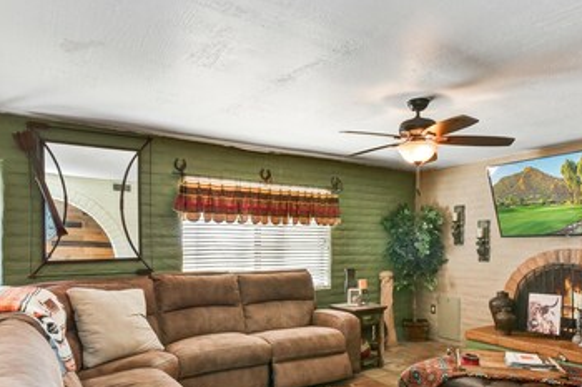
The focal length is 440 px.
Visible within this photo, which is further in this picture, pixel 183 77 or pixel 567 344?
pixel 567 344

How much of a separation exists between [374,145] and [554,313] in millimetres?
2595

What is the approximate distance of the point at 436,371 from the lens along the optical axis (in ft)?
9.35

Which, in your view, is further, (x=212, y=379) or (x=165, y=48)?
(x=212, y=379)

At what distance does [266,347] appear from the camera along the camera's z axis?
367 centimetres

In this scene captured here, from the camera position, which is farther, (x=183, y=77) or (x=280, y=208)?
(x=280, y=208)

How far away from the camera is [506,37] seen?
235cm

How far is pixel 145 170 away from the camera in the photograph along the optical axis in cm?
438

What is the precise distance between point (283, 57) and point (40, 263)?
2742mm

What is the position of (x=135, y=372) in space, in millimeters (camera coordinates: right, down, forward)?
(-1005, 1181, 2786)

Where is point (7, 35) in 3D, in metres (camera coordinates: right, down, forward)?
(-1.44, -0.78, 2.46)

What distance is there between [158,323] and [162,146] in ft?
5.69

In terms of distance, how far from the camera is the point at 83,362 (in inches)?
121

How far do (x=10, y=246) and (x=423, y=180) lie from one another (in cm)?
489

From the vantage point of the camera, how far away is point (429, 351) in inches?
199

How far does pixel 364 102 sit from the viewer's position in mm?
3391

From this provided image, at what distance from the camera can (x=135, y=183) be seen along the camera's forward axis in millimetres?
4305

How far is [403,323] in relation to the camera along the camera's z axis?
225 inches

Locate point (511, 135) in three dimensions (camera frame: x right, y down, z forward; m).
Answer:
(2.16, -0.55, 4.23)

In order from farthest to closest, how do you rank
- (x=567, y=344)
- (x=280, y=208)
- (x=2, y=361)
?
(x=280, y=208), (x=567, y=344), (x=2, y=361)

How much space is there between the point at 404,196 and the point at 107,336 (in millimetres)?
4300

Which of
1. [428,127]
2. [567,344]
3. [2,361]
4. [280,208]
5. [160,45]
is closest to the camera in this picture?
[2,361]

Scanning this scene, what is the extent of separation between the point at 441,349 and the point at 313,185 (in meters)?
2.57
